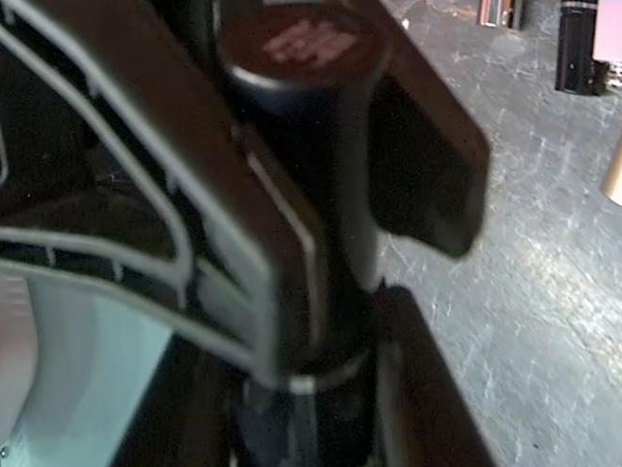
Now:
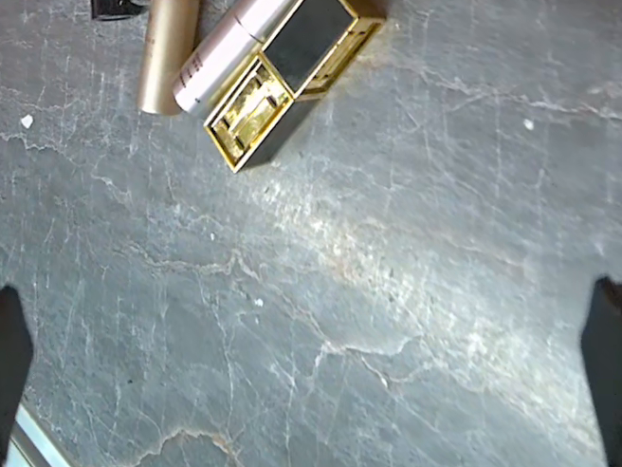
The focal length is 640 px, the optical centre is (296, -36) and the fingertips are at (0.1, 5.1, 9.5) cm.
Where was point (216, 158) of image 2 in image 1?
out of view
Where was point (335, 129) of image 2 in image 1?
out of view
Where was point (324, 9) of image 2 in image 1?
out of view
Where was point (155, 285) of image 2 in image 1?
[582, 368]
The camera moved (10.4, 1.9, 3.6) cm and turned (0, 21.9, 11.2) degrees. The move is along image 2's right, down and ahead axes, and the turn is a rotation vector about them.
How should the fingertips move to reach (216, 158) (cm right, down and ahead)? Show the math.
Same point in image 1: out of view, so can't triangulate
Estimated depth: about 27.1 cm
Right of the camera: about -3.4 cm
Down from the camera: about 7.7 cm
From the fingertips = (right, down, depth) - fingertips = (-3.4, 7.7, 27.1) - (0.1, 5.1, 9.5) = (-3.5, 2.6, 17.6) cm
Between the fingers? no
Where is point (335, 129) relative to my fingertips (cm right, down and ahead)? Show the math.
Same point in image 1: out of view, so can't triangulate
Estimated depth: about 24.3 cm
Right of the camera: about 1.5 cm
Down from the camera: about 5.9 cm
From the fingertips = (right, down, depth) - fingertips = (1.5, 5.9, 24.3) - (0.1, 5.1, 9.5) = (1.4, 0.8, 14.8) cm
Between the fingers? no
